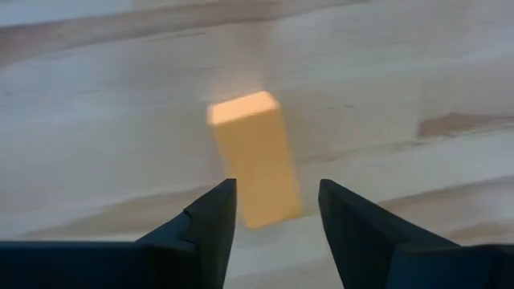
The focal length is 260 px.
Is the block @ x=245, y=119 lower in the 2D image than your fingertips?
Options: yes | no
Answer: no
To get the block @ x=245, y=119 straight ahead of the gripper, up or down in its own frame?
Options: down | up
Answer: up
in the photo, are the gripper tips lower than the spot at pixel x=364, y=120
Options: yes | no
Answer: yes
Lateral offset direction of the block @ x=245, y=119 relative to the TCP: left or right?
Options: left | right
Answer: left
